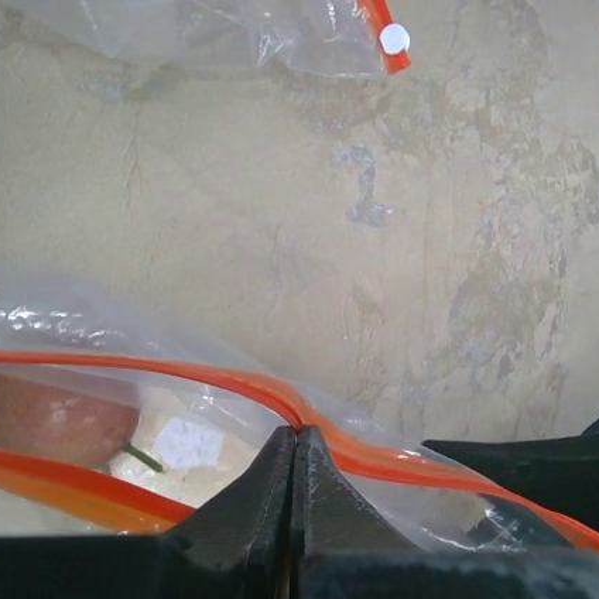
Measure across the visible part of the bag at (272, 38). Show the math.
Real size ≈ 17.8 cm
Opposite edges: (71, 38), (407, 38)
Apparent size = 407 - 71 = 336 px
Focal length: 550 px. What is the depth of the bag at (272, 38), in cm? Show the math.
Distance = focal length × real size / apparent size = 550 × 17.8 / 336 = 29.1 cm
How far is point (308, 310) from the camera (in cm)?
34.5
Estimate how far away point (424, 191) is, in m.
0.397
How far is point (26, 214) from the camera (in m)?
0.264
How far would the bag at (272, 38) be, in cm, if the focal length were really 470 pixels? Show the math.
Distance = focal length × real size / apparent size = 470 × 17.8 / 336 = 24.9 cm
